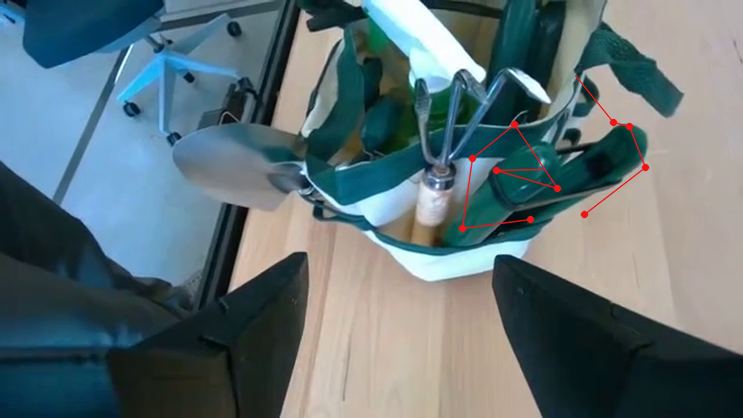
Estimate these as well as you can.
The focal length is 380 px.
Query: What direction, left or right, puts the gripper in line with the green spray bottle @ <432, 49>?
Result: Right.
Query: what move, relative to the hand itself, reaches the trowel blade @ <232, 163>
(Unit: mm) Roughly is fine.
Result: 78mm to the left, 11mm up, 83mm forward.
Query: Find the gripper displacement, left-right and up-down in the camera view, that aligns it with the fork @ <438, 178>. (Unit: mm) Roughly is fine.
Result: 20mm to the right, 8mm up.
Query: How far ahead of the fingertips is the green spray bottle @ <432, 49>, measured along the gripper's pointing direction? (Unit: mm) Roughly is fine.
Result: 95mm.
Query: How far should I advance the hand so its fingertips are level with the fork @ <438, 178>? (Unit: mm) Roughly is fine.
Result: 68mm.
